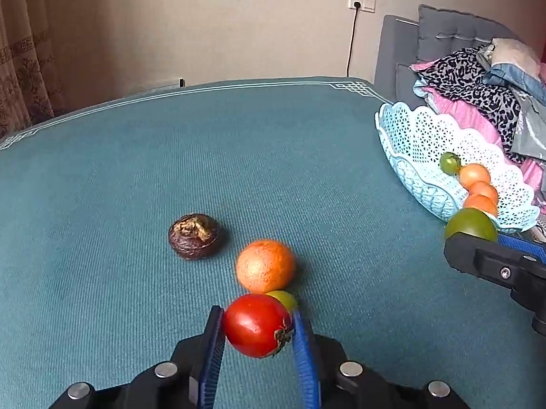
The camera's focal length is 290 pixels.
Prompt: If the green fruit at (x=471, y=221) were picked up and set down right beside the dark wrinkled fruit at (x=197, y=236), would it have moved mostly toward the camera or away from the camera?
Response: away from the camera

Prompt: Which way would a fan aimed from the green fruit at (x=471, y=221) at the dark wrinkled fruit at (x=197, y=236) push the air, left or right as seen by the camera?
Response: left

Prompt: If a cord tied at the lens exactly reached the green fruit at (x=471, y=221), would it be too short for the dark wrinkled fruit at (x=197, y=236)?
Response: yes

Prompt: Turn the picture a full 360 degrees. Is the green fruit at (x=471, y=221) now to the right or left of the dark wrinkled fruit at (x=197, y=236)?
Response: right

